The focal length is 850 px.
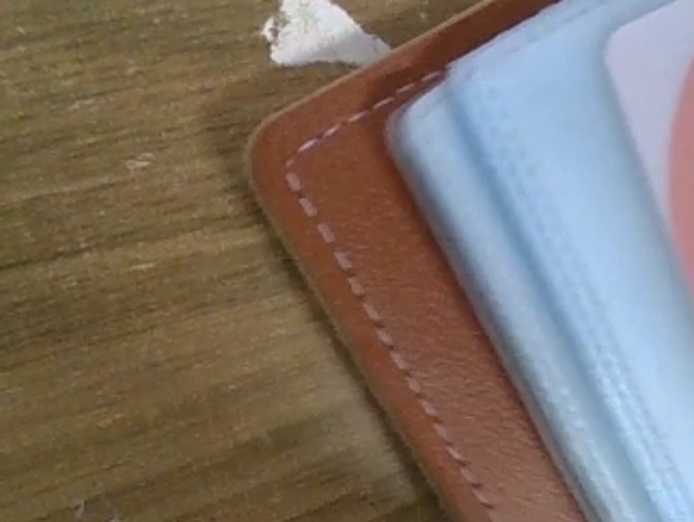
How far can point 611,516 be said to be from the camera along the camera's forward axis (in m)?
0.090

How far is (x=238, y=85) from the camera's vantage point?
0.287ft

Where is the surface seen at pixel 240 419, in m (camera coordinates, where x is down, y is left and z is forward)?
(0.016, 0.011, 0.088)

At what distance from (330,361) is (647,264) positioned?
3.5 centimetres

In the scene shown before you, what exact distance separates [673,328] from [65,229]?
0.062 metres

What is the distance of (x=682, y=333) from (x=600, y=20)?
34 millimetres

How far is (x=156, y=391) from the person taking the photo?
0.283ft

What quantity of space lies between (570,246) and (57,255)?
0.164 ft

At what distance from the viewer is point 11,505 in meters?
0.083

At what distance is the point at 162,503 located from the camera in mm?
87

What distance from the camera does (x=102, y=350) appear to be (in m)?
0.085

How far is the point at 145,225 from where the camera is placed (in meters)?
0.086

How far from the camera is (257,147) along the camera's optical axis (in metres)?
0.086

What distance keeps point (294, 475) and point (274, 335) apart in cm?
1.5

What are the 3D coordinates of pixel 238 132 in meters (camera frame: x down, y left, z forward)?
(-0.012, 0.010, 0.088)

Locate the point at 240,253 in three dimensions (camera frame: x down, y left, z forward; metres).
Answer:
(-0.001, 0.011, 0.088)

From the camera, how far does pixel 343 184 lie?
86 millimetres
